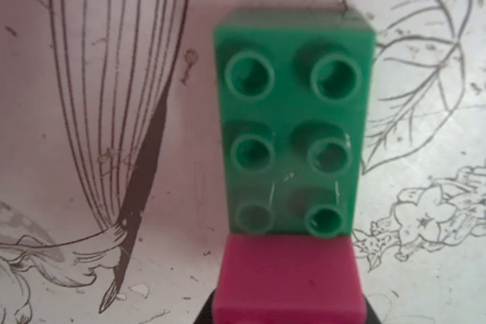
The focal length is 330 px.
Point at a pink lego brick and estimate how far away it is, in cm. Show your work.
Location: (289, 305)
Endpoints: (213, 303), (365, 307)
Size in pixels = √((365 - 213)² + (307 - 303)²) = 152 px
Physical size ≈ 3.2 cm
Distance = focal length × physical size / size in pixels = 330 × 3.2 / 152 = 6.9 cm
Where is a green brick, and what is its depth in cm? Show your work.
Location: (292, 57)
Endpoints: (220, 118), (364, 126)
Size in pixels = √((364 - 220)² + (126 - 118)²) = 144 px
Physical size ≈ 3.1 cm
Distance = focal length × physical size / size in pixels = 330 × 3.1 / 144 = 7.1 cm
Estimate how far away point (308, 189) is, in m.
0.078
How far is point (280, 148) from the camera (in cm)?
7.3
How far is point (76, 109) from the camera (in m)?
0.095
